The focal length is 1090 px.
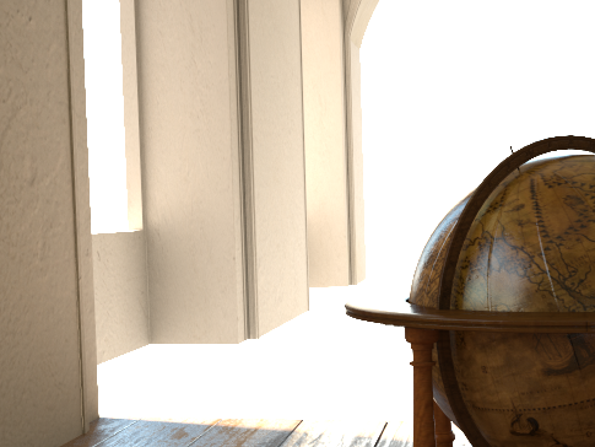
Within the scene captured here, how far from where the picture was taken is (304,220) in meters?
14.0

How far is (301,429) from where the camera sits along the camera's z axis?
629cm

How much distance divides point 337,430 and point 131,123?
5243 mm

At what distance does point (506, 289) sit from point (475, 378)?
0.85 feet

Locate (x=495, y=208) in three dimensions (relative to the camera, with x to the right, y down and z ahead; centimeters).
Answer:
(52, -4, 297)

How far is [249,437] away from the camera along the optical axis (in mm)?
6071

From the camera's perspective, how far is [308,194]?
18.4m

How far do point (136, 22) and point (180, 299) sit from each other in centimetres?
274

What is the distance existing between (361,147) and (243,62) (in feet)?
30.3

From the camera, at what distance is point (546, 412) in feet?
9.25

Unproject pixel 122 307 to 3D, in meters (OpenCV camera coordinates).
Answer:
(-1.62, 0.78, 9.96)

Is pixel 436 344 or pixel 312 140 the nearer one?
pixel 436 344

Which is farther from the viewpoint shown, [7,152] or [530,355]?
[7,152]

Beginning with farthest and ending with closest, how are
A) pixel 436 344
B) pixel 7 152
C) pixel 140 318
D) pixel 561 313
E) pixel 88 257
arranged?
pixel 140 318, pixel 88 257, pixel 7 152, pixel 436 344, pixel 561 313

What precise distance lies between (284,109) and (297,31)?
150 cm

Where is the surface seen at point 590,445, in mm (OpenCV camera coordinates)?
(752, 572, 2860)

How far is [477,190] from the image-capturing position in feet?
9.76

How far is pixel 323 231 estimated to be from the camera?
60.3 ft

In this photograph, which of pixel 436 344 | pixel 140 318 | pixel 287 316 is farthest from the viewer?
pixel 287 316

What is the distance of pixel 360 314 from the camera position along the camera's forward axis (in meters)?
3.01

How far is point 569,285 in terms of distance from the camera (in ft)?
9.07

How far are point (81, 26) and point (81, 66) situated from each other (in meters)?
0.25

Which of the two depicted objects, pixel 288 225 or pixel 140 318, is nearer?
pixel 140 318
